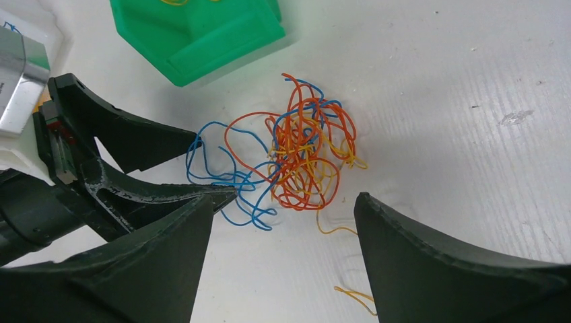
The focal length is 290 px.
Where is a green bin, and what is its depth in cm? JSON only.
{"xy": [229, 33], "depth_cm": 23.0}
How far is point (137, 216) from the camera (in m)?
0.192
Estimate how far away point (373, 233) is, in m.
0.119
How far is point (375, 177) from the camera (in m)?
0.233
